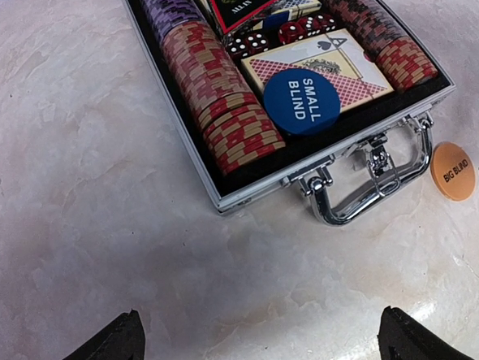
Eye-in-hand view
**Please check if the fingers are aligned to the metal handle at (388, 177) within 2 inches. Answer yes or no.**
no

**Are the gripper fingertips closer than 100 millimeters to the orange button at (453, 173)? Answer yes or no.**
no

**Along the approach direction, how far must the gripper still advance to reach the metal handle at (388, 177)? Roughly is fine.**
10 centimeters

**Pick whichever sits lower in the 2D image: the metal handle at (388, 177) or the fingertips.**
the fingertips

